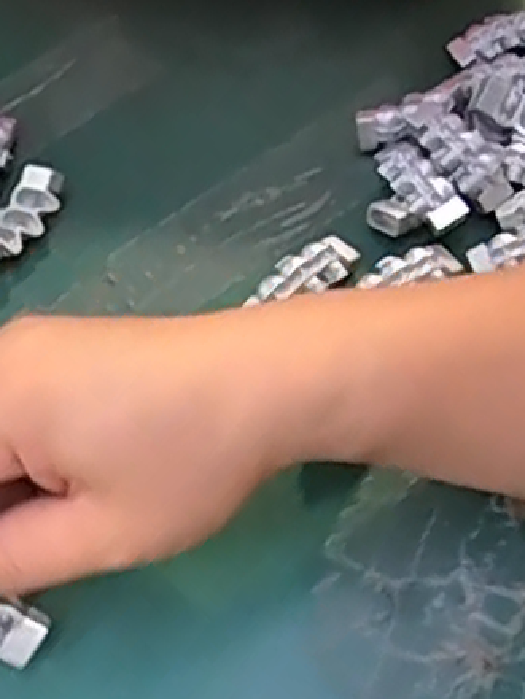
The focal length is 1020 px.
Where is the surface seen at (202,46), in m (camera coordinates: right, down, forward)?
(-0.027, -0.136, 0.448)

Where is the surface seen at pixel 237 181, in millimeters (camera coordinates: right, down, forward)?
(-10, -67, 404)

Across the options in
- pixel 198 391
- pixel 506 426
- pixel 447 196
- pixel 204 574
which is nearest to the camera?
pixel 198 391

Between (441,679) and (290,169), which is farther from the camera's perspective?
(290,169)

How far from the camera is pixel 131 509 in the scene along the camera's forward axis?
0.259 meters

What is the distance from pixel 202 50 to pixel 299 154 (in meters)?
0.077

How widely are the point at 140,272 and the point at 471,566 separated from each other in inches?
6.23

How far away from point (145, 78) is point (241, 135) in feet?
0.166

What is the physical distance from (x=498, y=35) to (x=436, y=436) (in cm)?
21.8

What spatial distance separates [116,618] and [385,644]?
0.080 m

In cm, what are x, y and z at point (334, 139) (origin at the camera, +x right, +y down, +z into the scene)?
(3.0, -8.8, 42.1)

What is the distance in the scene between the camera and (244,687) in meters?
0.307

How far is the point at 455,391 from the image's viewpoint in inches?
10.71

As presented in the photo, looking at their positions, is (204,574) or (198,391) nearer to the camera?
(198,391)

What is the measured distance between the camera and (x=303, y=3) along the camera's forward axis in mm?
463

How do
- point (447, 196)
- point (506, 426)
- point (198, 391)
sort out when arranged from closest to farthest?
1. point (198, 391)
2. point (506, 426)
3. point (447, 196)

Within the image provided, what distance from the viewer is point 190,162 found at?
410 mm

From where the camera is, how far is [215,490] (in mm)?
263

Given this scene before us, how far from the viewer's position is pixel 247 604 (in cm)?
31.9

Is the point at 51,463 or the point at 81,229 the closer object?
the point at 51,463

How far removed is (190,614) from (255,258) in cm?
13.4

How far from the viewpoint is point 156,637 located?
1.024 feet

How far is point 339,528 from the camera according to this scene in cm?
33.5
